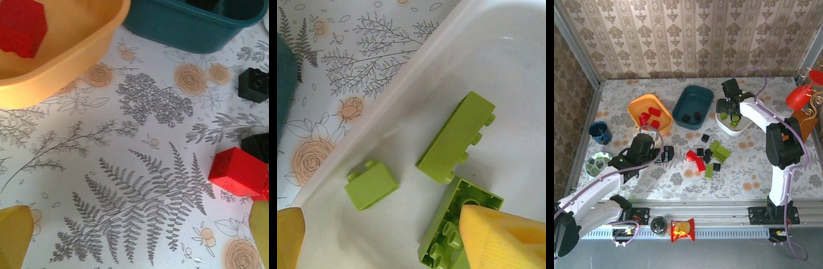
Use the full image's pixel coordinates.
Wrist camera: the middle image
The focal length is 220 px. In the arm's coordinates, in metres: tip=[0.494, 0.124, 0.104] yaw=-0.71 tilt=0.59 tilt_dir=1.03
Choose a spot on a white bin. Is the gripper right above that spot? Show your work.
White bin: pixel (512, 50)
Spot straight below the gripper: (392, 193)
Error right in the picture: about 0.098 m
Error up in the picture: about 0.111 m
Picture right, in the arm's axes = (cos(yaw), sin(yaw)) = (cos(-0.71), sin(-0.71)) = (0.758, -0.652)
Picture up, in the arm's axes = (-sin(yaw), cos(yaw)) = (0.652, 0.758)
Move = error right * picture right + error up * picture up = 0.098 * (0.758, -0.652) + 0.111 * (0.652, 0.758) = (0.147, 0.020) m
Target = tip + move = (0.494, 0.124) + (0.147, 0.020) = (0.641, 0.144) m
Length of the move = sqrt(0.147^2 + 0.020^2) = 0.148 m
Lined up (within 0.02 m)? 0.148 >= 0.02, so no
